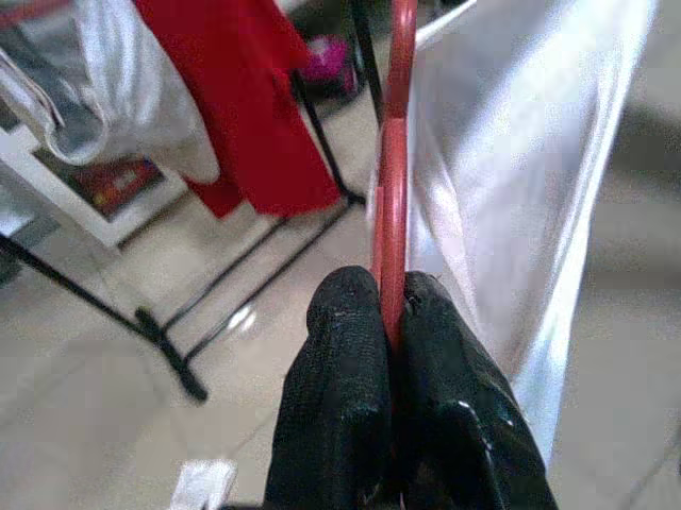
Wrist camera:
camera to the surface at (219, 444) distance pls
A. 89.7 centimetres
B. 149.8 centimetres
A
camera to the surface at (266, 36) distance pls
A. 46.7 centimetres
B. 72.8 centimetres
B
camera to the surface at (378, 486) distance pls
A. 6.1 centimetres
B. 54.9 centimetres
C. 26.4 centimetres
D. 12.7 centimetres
A
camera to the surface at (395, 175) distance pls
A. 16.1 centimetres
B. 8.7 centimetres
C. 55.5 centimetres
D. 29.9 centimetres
B
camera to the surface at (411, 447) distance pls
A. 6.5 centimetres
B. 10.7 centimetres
A
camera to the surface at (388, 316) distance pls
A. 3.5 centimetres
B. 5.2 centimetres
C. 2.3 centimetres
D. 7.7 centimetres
D
